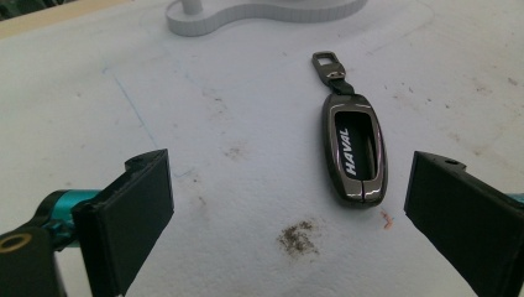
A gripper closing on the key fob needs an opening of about 1.5 in.
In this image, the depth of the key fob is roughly 7.2 in.
